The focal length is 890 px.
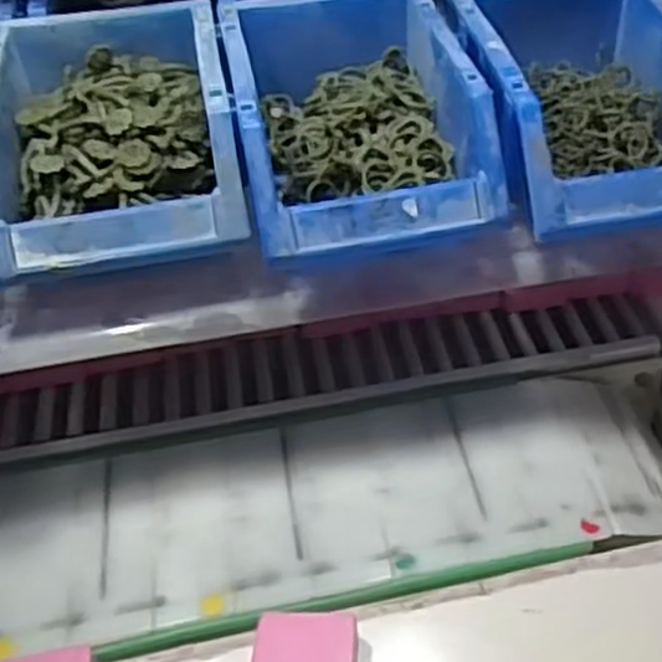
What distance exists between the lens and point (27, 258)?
421mm

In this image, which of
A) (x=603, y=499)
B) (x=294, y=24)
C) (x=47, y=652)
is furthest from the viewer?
(x=294, y=24)

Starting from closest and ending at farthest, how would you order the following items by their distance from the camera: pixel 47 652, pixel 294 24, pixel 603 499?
1. pixel 47 652
2. pixel 603 499
3. pixel 294 24

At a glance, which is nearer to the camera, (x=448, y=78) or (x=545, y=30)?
(x=448, y=78)

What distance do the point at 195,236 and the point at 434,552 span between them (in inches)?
7.62

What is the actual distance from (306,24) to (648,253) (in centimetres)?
24.1

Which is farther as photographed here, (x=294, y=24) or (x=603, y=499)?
(x=294, y=24)

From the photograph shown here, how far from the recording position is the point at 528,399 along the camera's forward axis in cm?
51.3

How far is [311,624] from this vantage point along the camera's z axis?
411 millimetres

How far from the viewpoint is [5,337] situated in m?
0.441

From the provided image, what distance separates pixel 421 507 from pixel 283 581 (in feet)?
0.256

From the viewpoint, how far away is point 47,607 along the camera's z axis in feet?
1.459

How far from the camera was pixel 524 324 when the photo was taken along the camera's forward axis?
22.37 inches

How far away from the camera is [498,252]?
1.491 feet

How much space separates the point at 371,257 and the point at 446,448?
11.4 centimetres

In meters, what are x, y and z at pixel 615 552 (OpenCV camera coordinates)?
(0.144, 0.112, 0.442)

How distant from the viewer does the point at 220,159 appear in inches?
16.67

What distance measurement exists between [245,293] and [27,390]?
0.597 feet

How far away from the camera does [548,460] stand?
0.478 meters

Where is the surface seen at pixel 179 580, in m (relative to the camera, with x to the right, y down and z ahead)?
(-0.072, 0.120, 0.449)

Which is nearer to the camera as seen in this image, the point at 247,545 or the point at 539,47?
the point at 247,545

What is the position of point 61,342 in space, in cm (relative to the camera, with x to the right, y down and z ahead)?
(-12.4, 0.5, 43.5)
